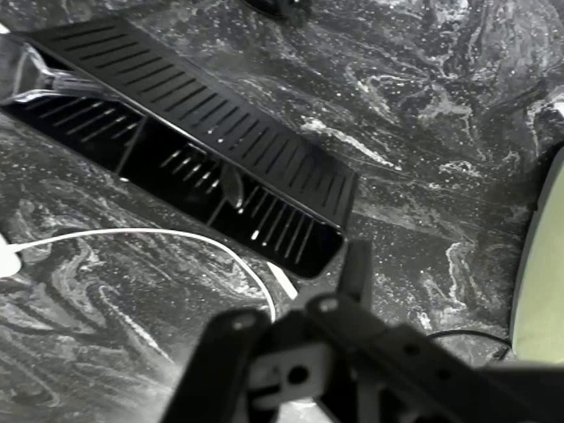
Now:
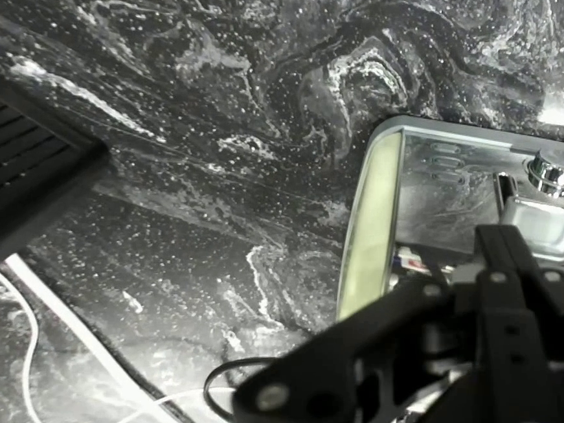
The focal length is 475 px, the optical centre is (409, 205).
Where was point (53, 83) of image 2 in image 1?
[329, 134]
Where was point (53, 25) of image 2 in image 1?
[338, 95]
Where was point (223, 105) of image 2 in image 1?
[447, 141]
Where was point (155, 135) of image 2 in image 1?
[394, 165]
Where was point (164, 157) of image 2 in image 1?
[397, 181]
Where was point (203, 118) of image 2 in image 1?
[431, 151]
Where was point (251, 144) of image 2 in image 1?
[463, 167]
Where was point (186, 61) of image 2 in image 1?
[426, 112]
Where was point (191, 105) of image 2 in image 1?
[424, 142]
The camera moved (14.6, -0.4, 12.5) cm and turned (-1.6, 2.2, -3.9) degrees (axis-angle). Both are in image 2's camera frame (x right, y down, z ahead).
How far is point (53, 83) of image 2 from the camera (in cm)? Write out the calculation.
In image 1: (329, 134)
Lens distortion: small
With the camera's turn undone = (329, 134) rotated by (1.6, -2.2, 3.9) degrees = (315, 114)
Shift in x = 315 - 53 = 262 px
Pixels from centre = 315 - 409 = -94 px
Depth = (focal length * move right - pixels from centre * move ahead) / shift = (475 * 14.6 - (-94) * 12.5) / 262 = (6935 - (-1175)) / 262 = 8110 / 262 = 31.0 cm
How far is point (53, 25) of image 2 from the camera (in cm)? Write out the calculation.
In image 1: (338, 95)
Lens distortion: small
With the camera's turn undone = (338, 95) rotated by (1.6, -2.2, 3.9) degrees = (327, 75)
Shift in x = 327 - 53 = 274 px
Pixels from centre = 327 - 409 = -82 px
Depth = (focal length * move right - pixels from centre * move ahead) / shift = (475 * 14.6 - (-82) * 12.5) / 274 = (6935 - (-1025)) / 274 = 7960 / 274 = 29.1 cm
